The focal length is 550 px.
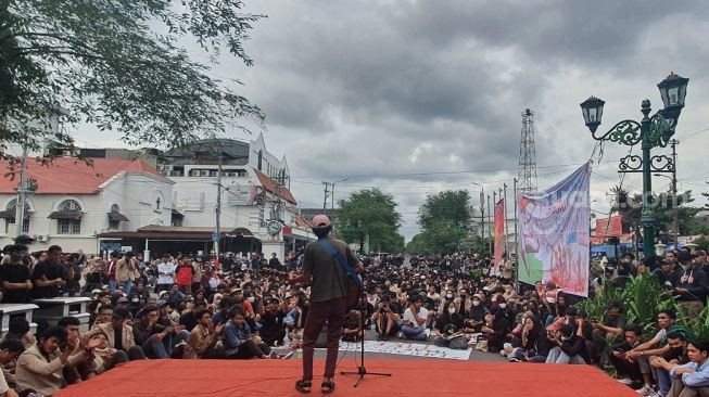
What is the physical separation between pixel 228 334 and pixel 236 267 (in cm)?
1612

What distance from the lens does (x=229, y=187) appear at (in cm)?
4691

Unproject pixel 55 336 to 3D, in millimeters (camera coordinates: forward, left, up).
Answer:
(5699, 3102, -1438)

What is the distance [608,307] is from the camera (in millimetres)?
8789

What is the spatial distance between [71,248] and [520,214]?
3033 cm

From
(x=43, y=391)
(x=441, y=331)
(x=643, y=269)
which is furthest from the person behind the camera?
(x=441, y=331)

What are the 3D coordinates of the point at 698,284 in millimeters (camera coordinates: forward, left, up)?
(8305, -5210, -1307)

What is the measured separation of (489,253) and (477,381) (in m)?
33.2

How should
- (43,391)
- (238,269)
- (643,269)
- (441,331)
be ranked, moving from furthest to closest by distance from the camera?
(238,269)
(441,331)
(643,269)
(43,391)

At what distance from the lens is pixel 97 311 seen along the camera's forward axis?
932 centimetres

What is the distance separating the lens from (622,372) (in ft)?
25.3

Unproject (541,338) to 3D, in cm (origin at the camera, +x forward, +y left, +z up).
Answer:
(970, -330, -249)

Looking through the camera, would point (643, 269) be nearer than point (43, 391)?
No

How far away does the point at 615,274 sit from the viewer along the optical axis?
1313cm

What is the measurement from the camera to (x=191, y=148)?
761 cm

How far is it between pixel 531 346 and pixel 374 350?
2.97m

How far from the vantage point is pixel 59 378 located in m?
5.49

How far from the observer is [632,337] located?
25.0ft

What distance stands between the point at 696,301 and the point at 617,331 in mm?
1165

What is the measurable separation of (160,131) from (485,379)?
5.21 meters

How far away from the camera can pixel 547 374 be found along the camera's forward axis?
5469 mm

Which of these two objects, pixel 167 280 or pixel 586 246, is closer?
pixel 586 246

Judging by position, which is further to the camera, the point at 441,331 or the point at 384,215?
the point at 384,215
